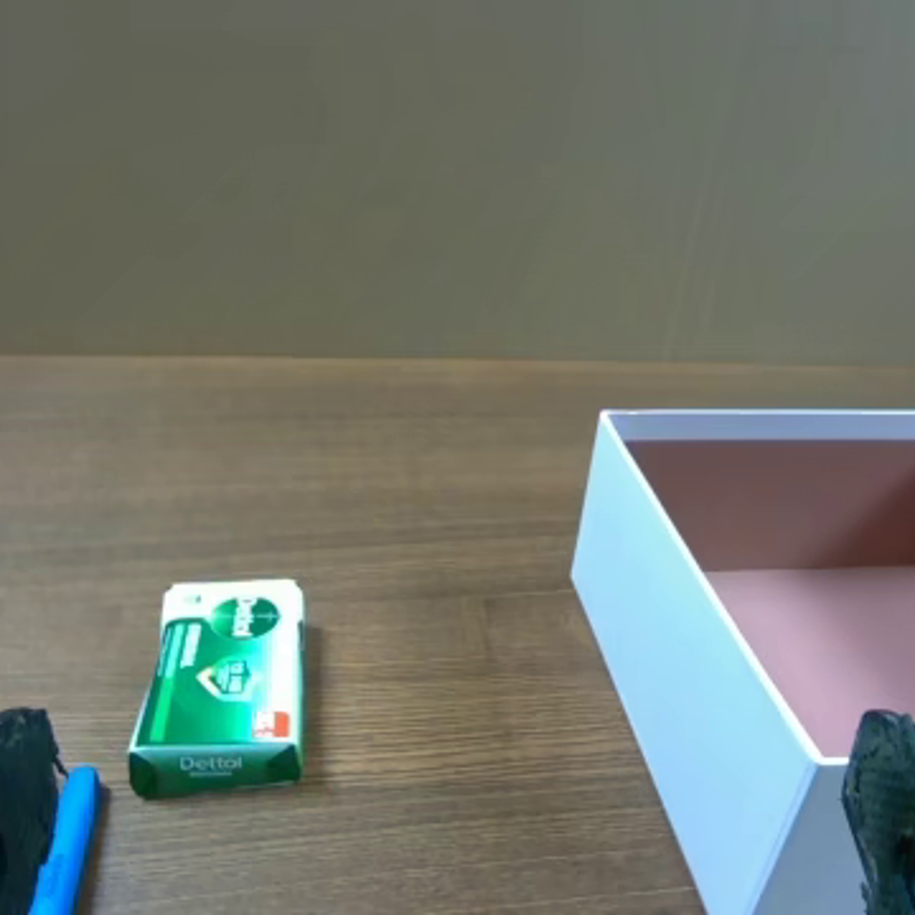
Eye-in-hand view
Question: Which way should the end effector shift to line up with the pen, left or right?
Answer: Left.

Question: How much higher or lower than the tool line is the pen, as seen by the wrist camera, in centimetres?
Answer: 14.8 cm down.

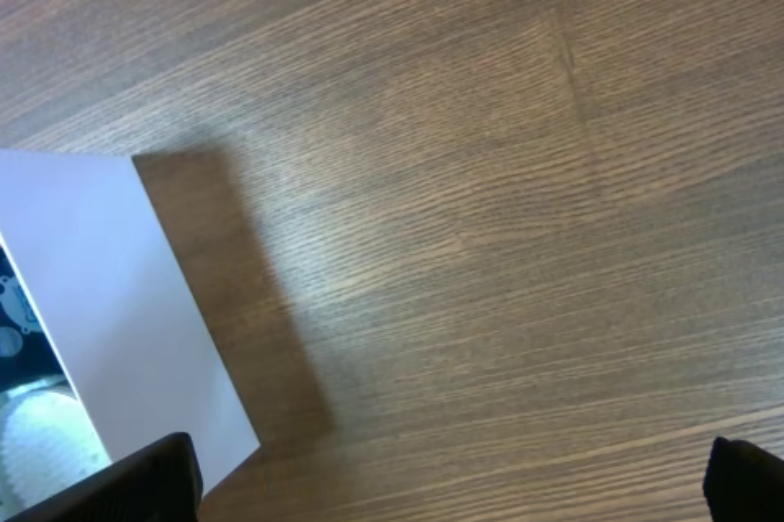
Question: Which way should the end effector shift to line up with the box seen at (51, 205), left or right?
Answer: Left.

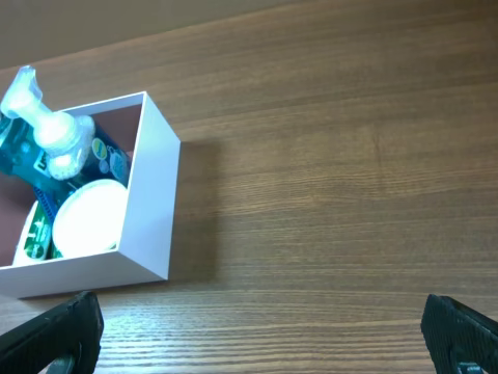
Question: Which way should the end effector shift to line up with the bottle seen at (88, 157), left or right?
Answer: Left.

